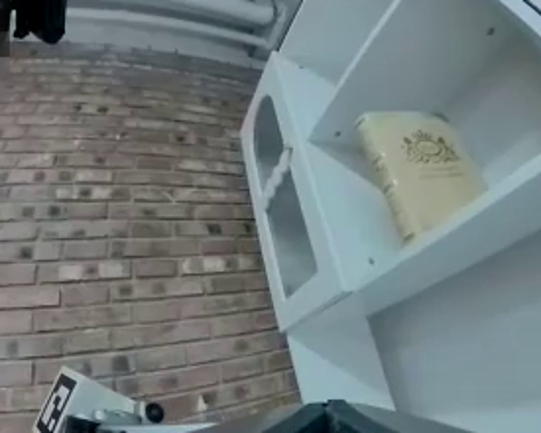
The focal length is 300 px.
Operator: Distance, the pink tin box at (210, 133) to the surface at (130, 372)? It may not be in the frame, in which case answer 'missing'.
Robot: missing
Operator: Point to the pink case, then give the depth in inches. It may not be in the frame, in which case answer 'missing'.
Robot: missing
Operator: Checking: how far is the surface at (77, 343) from the surface at (471, 217)?
Robot: approx 31.7 in
Operator: Depth-wise, the surface at (176, 349) or the surface at (382, 134): which comes first?
Robot: The surface at (382, 134) is nearer the lens.
Operator: Give a pixel on the book, and its distance along the optical axis in inches. It may not be in the frame, in which case answer 'missing'.
Robot: (420, 170), 15.1 in
